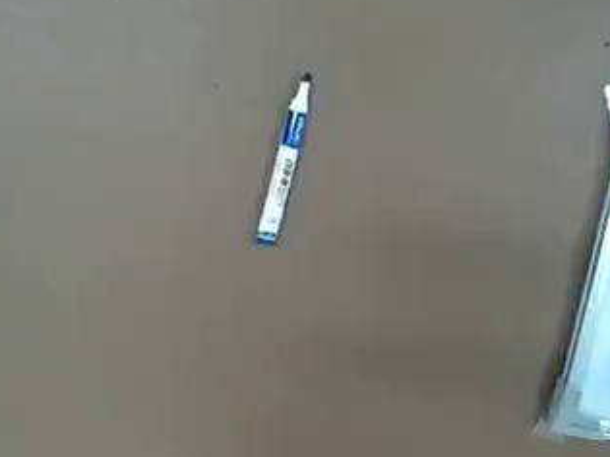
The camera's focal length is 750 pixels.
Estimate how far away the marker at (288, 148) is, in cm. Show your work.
Physical size ≈ 13.7 cm
Opposite edges: (264, 245), (308, 74)
Apparent size = sqrt((308 - 264)^2 + (245 - 74)^2) = 177 px
Depth = focal length * physical size / apparent size = 750 * 13.7 / 177 = 58.1 cm
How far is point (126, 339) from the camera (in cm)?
62.5
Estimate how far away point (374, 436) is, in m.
0.653
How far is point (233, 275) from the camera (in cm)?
61.8
